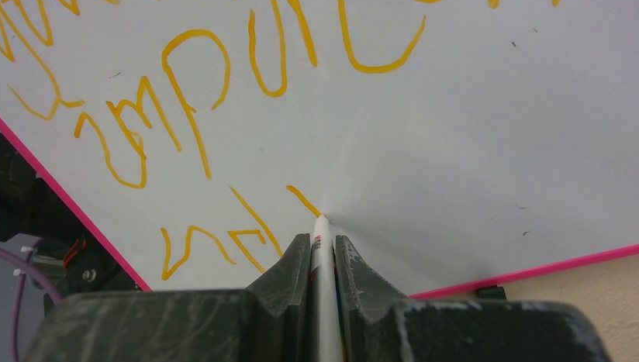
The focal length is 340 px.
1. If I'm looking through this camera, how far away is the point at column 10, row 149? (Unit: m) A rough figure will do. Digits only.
0.33
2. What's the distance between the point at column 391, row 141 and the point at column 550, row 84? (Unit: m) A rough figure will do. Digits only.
0.08
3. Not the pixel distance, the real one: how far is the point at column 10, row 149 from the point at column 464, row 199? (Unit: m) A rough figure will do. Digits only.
0.41
